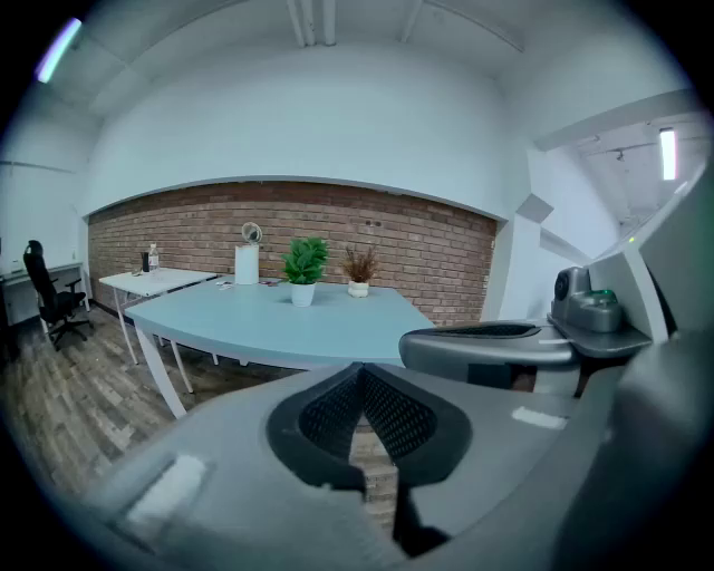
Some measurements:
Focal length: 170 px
- How distant is the surface at (392, 390) from the green plant located at (304, 268)? Report lengths in mm. Answer in a sentence.
- In the real scene, the green plant located at (304, 268) and the surface at (392, 390) are separated by 569 mm, point to point.
- Tell me the distance from the camera to the green plant located at (304, 268). Report lengths in mm. Answer in a sentence.
- From the viewpoint of this photo, the green plant located at (304, 268) is 592 mm away.
- Depth to the surface at (436, 194), please. Report lengths in mm. Answer in a sentence.
- The surface at (436, 194) lies at roughly 947 mm from the camera.
